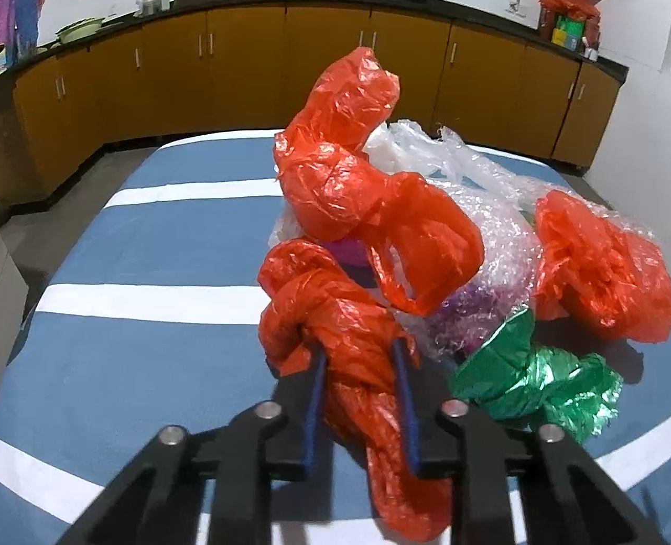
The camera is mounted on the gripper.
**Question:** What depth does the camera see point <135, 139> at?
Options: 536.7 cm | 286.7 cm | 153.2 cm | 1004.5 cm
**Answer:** 153.2 cm

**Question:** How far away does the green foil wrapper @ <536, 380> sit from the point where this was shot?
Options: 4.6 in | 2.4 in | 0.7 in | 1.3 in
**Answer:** 4.6 in

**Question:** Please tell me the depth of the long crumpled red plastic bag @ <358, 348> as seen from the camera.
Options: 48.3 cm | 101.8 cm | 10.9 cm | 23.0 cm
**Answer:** 10.9 cm

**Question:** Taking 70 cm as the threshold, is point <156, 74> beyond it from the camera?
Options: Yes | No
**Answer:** Yes

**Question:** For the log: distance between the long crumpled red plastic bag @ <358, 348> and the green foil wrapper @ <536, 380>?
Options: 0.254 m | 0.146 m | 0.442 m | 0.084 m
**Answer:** 0.084 m

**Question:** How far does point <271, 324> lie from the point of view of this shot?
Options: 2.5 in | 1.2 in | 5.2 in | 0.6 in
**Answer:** 5.2 in

